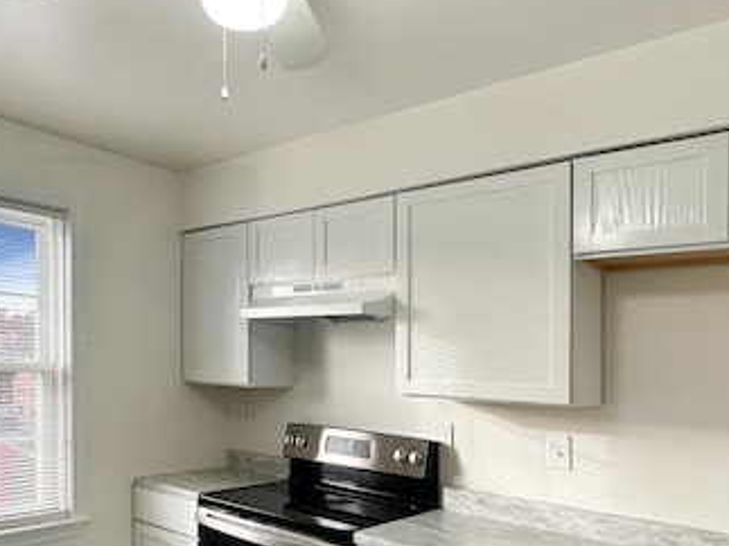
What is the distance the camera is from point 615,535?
7.42ft

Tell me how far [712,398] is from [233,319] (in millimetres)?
1934

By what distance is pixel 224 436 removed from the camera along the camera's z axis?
3.47 meters

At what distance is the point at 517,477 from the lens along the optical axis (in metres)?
2.50

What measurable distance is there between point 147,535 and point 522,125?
2.39 meters

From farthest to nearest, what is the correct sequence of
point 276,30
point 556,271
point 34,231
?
point 34,231 > point 556,271 > point 276,30

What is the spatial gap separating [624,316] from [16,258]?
2.38 metres

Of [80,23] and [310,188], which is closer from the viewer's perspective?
[80,23]

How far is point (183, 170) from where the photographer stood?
3358mm

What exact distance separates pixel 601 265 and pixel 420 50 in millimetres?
925

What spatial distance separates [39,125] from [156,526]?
1.88 metres

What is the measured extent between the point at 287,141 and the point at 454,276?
3.42 feet

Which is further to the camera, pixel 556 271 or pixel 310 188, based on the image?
pixel 310 188

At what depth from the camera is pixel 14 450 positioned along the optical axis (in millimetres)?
2525

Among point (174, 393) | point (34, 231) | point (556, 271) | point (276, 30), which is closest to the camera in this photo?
point (276, 30)

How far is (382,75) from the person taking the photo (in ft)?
7.60

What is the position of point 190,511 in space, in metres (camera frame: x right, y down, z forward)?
(-0.78, 1.06, 2.73)

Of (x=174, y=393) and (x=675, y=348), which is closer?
(x=675, y=348)

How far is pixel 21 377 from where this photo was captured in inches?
101

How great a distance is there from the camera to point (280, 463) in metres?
3.18

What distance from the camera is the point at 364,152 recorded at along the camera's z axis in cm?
272

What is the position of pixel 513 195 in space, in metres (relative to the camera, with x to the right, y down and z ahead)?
(0.49, -0.25, 2.34)

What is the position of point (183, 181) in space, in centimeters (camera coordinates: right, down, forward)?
(-97, -47, 338)
